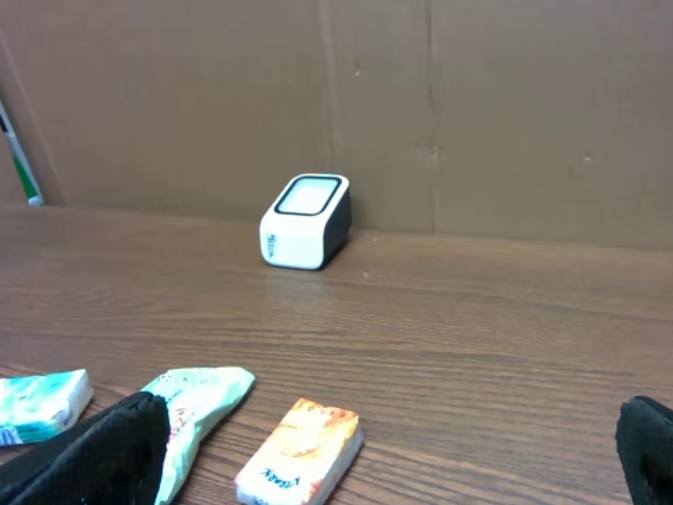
<question>Can you see if the teal packet at (24, 408) is left of the fingertips? Answer yes or no.</question>
<answer>yes</answer>
<question>How far from the camera would you say the teal packet at (24, 408) is? Round it.</question>
<answer>Estimated at 33 centimeters.</answer>
